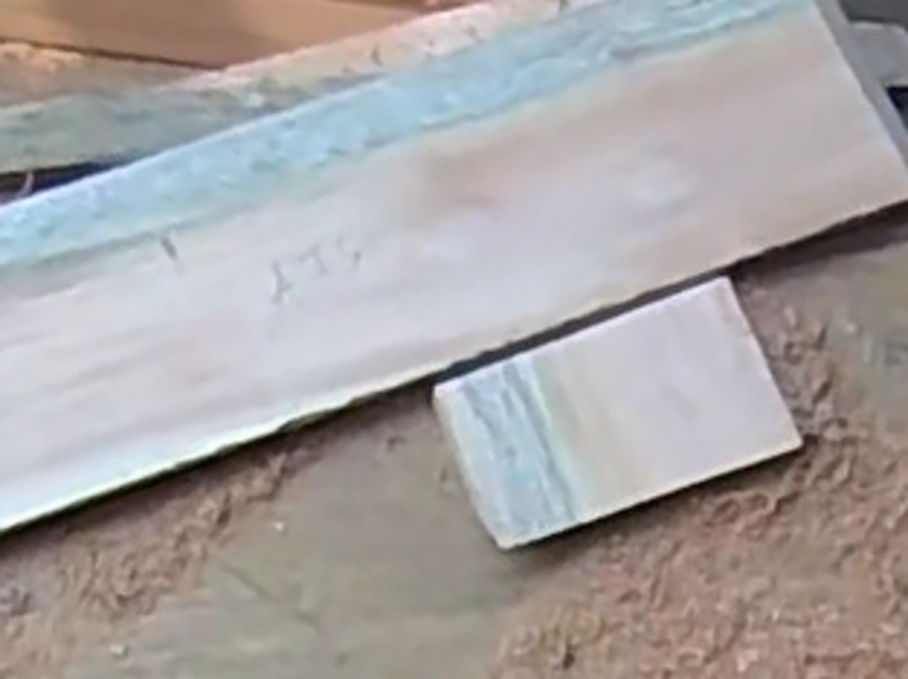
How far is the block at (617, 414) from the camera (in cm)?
51.6
